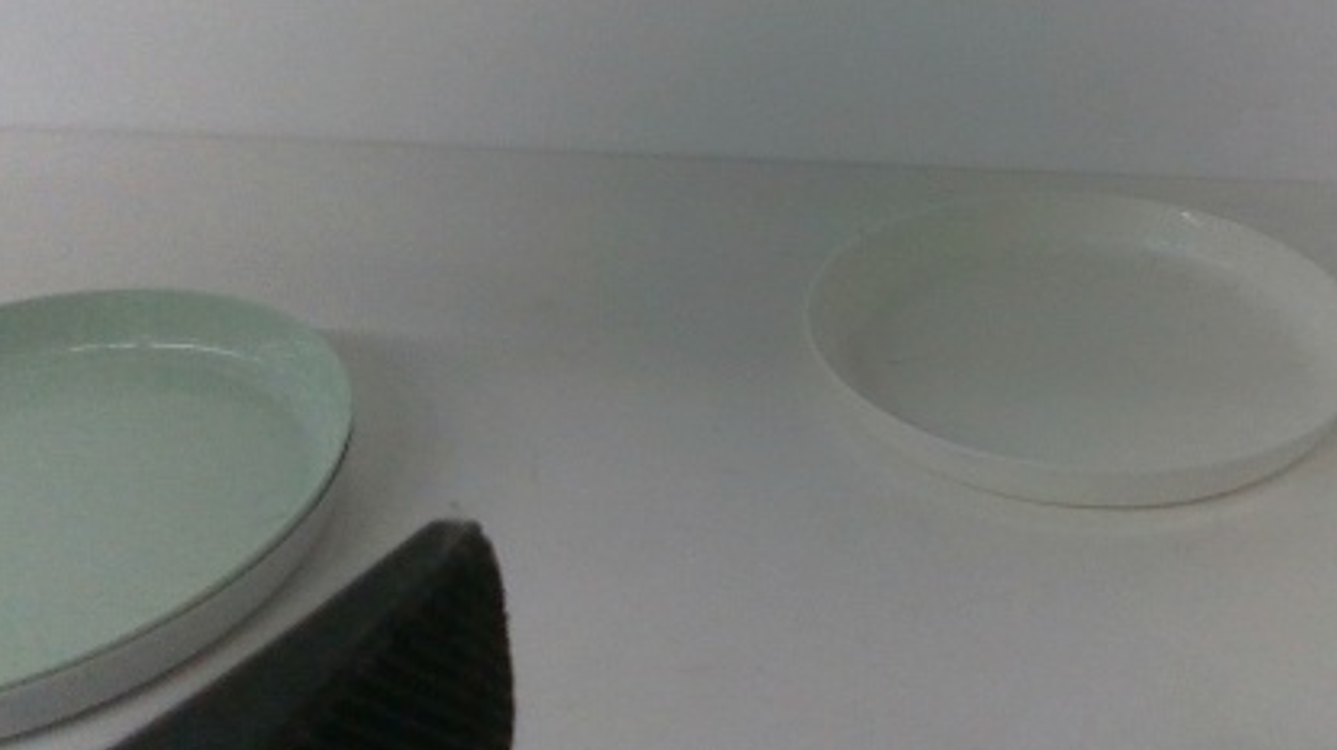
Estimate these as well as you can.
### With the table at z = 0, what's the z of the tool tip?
roughly 181 mm

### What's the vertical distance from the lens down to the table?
roughly 264 mm

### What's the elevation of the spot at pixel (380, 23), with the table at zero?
roughly 50 mm

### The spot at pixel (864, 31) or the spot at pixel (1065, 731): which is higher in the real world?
the spot at pixel (864, 31)

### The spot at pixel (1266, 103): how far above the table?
roughly 33 mm

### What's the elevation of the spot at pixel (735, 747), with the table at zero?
roughly 0 mm

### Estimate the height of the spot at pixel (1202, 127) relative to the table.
roughly 20 mm

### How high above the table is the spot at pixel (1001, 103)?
roughly 27 mm

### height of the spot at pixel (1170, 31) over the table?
roughly 64 mm

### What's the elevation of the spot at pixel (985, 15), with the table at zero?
roughly 67 mm

